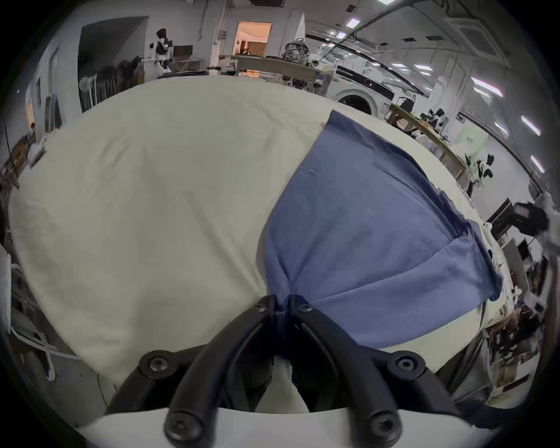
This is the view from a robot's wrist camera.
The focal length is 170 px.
[request] Answer this for the image: the spot at <410, 142> closer to the camera than the spot at <409, 118>?
[reply] Yep
[request] How far apart are the spot at <409, 118> and the spot at <352, 101> in real space, point to point?
[reply] 629 millimetres
[request] Estimate the distance between the camera and the spot at <352, 101>.
[reply] 1144 millimetres
[request] quick q: the spot at <311, 79> under 3000 millimetres from the cam?
[reply] Yep
[request] Judging from the image, how far is the spot at <311, 79> from the spot at <363, 101>?
[reply] 515 millimetres
[request] How much distance separates the camera from the spot at <408, 114>?
[reply] 1070 millimetres
[request] Give me the direct distance from the spot at <410, 142> to the spot at <408, 114>.
[reply] 865 millimetres
